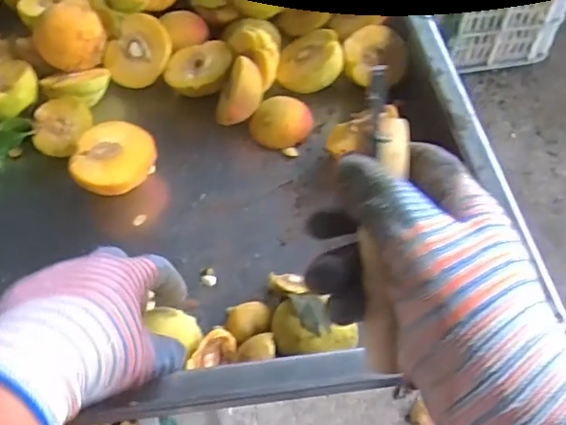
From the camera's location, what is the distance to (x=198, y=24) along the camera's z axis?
58.3 centimetres

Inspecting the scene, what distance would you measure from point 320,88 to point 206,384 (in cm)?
30.6

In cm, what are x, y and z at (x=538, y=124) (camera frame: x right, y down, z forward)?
(46.3, -15.9, 106.6)

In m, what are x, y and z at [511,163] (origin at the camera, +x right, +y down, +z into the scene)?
(0.401, -0.087, 1.030)

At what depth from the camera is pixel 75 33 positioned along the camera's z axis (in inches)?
20.46

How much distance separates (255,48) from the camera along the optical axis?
0.53 m

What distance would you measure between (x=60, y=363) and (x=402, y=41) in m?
0.43

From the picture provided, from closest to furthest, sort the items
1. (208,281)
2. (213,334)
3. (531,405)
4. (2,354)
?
1. (531,405)
2. (2,354)
3. (213,334)
4. (208,281)

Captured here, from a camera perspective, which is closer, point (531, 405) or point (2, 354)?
point (531, 405)

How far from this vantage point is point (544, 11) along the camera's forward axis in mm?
1058

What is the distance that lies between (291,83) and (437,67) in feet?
0.43

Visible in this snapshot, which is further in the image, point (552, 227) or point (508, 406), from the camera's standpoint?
point (552, 227)

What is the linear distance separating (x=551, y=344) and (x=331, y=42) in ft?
1.28

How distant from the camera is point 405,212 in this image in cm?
21.7

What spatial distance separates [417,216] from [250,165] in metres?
0.31

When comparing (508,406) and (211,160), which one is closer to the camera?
(508,406)

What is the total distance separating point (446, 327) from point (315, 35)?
1.311 feet

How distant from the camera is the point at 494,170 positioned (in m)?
0.43

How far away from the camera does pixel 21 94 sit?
1.712ft

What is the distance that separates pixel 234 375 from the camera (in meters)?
0.35

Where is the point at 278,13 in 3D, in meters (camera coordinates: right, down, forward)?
(-0.005, -0.204, 0.591)

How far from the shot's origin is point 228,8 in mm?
583

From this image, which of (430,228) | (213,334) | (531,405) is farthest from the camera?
(213,334)
